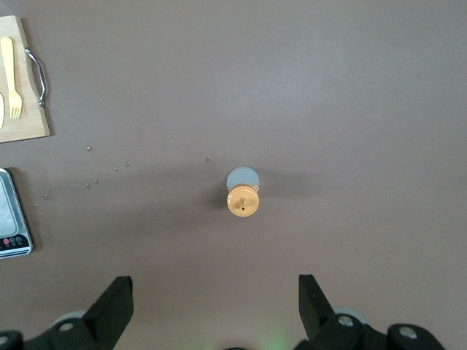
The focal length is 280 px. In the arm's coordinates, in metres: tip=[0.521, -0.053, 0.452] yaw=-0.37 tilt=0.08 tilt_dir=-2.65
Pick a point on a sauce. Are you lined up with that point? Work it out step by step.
Sauce: pixel (242, 191)
Where the gripper would land: (239, 166)
Gap right in the image ≈ 0.011 m
Gap up in the image ≈ -0.016 m
Image right, in the arm's axes = (cos(yaw), sin(yaw)) = (cos(-0.37), sin(-0.37)) = (0.932, -0.362)
Image up, in the arm's axes = (-sin(yaw), cos(yaw)) = (0.362, 0.932)
Move = gap right × image right + gap up × image up = 0.011 × (0.932, -0.362) + (-0.016) × (0.362, 0.932) = (0.004, -0.019) m
Goal = tip + move = (0.521, -0.053) + (0.004, -0.019) = (0.525, -0.072) m
Length of the move = √(0.004² + (-0.019)²) = 0.019 m
Lined up (within 0.02 m)? 0.019 < 0.02, so yes
